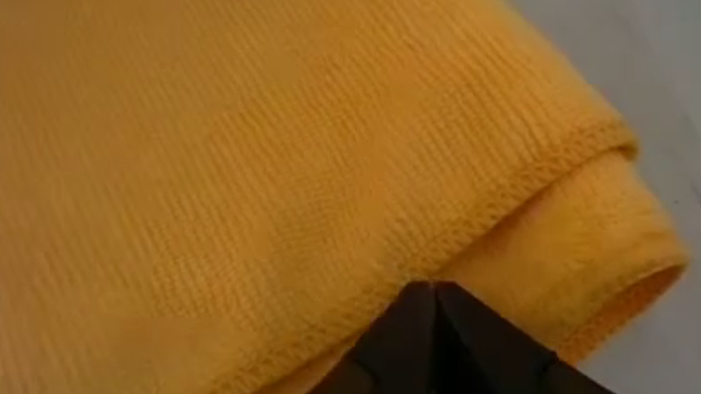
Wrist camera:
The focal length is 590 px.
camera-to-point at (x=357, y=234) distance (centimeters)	11
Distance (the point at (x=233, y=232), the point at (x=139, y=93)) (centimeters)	4
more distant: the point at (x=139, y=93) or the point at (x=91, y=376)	point at (x=139, y=93)
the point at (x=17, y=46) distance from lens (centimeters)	15
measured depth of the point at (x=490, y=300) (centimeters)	11
